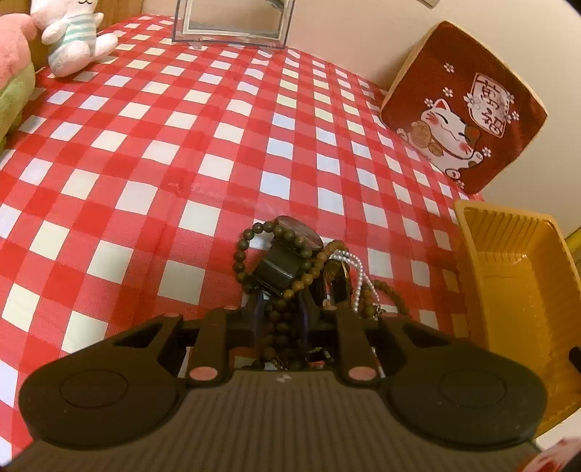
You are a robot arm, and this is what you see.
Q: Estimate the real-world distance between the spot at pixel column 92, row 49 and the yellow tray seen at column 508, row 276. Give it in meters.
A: 0.605
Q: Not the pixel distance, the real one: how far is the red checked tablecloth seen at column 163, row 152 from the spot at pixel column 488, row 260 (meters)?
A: 0.389
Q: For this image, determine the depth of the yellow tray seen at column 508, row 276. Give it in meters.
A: 0.261
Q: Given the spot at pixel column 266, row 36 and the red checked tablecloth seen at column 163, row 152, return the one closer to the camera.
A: red checked tablecloth seen at column 163, row 152
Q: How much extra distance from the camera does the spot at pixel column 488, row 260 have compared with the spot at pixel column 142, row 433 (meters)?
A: 0.239
